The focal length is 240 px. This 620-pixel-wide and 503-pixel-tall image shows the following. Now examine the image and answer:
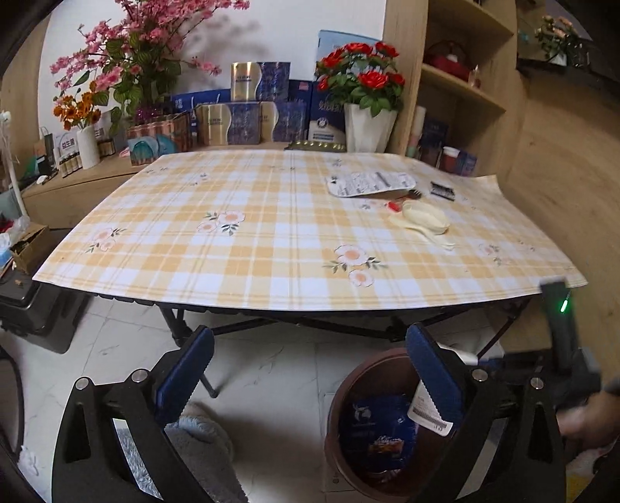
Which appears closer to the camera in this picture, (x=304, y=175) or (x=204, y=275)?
(x=204, y=275)

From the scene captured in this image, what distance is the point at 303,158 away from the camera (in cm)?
58.1

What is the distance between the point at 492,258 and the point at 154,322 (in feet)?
3.146

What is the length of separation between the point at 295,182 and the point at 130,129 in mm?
643

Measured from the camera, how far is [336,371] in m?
0.651

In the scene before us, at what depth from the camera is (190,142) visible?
2.453ft

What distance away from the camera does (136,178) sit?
436mm

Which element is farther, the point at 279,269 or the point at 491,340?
the point at 491,340

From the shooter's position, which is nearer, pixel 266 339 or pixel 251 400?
pixel 251 400

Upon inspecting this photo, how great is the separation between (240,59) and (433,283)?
1082mm

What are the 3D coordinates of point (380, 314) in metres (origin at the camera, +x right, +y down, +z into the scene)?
(0.071, 0.056, 0.222)

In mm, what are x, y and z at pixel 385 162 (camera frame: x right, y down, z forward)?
(236, -290, 662)

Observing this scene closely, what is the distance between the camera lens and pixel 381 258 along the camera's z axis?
0.280 metres

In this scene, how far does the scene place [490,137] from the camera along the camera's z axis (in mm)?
656

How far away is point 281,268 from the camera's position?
25.0 centimetres

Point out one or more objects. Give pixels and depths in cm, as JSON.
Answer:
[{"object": "cream plastic scoop", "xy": [424, 220], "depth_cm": 37.4}, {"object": "white printed packet", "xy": [369, 183], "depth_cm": 42.9}, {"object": "blue wrapper", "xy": [378, 430], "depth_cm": 33.4}, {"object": "black strip", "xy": [443, 190], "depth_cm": 48.5}, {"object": "white tile floor", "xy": [271, 367], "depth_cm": 64.4}, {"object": "small red scrap", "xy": [395, 206], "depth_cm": 38.9}]

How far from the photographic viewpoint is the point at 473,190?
61.0 cm

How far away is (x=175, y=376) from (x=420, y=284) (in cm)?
25.3
